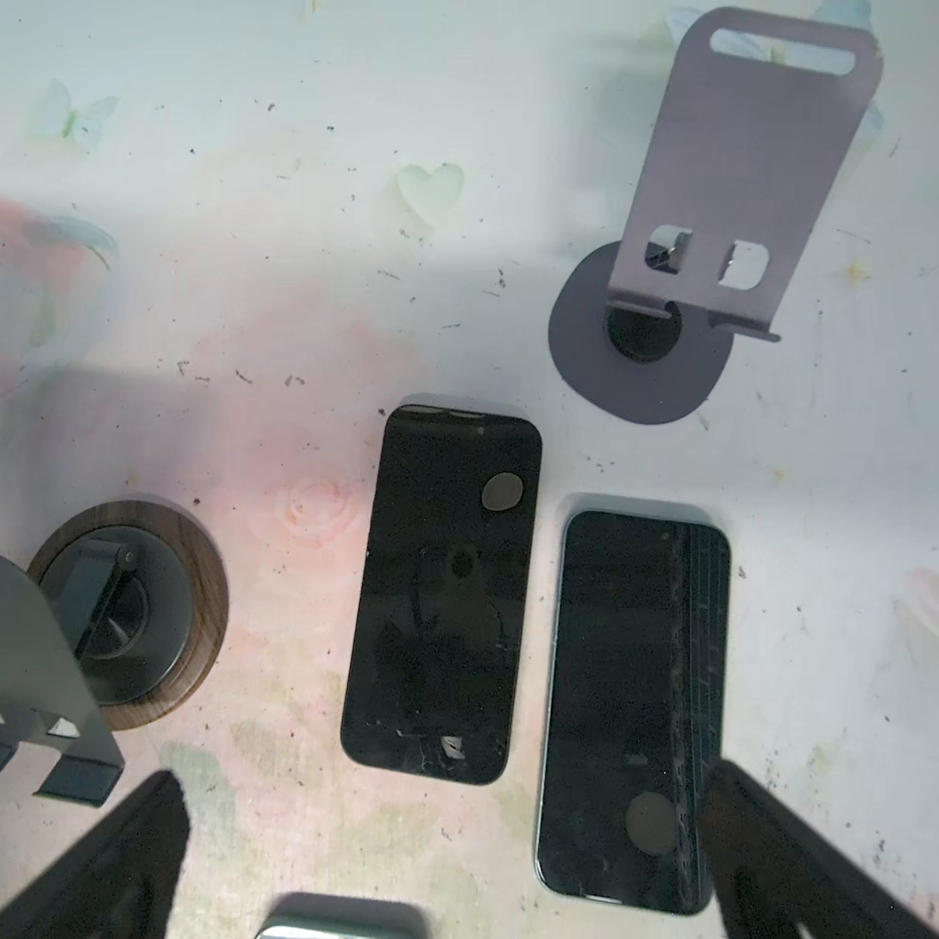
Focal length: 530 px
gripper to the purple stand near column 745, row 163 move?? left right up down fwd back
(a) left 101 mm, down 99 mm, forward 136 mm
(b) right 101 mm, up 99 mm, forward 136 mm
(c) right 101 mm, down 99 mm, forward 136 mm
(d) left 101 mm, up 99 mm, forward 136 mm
b
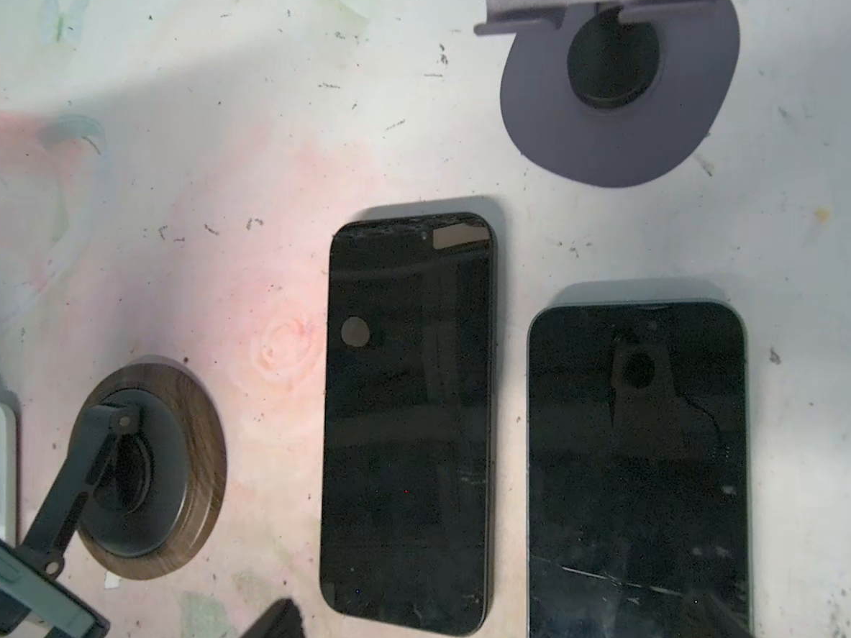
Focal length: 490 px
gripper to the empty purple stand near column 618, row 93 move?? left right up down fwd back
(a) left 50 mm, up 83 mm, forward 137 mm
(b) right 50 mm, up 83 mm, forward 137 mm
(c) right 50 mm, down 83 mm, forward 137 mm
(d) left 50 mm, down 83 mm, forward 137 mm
b
